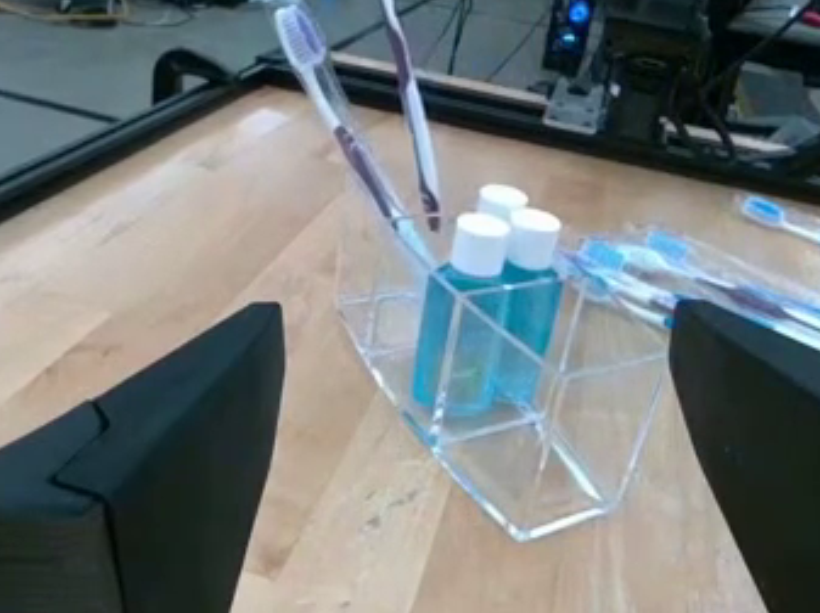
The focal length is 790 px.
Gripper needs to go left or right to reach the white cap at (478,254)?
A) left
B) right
B
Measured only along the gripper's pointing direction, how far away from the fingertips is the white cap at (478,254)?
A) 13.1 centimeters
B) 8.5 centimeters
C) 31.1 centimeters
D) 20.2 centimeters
D
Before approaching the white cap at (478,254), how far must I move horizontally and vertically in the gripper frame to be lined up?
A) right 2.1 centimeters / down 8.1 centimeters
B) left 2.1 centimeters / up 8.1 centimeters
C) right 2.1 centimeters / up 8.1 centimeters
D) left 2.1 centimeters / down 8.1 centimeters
A
